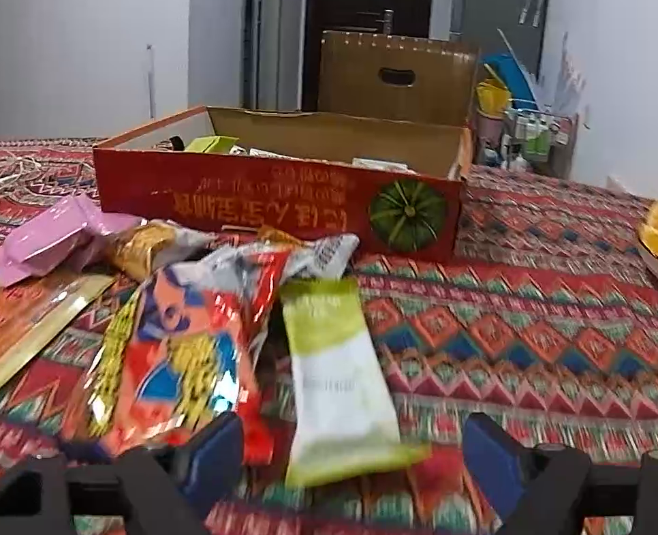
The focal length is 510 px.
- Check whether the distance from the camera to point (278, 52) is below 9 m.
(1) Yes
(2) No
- (1)
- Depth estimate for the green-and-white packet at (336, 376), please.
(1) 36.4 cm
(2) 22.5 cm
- (2)
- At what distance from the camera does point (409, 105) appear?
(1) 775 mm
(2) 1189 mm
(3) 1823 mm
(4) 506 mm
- (2)
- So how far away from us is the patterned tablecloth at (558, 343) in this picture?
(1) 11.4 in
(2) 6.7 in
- (1)
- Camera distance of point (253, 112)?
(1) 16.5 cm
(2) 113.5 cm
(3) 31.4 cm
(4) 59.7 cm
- (4)
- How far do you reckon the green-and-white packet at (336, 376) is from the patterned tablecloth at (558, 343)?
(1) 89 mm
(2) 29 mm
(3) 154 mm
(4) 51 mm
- (3)
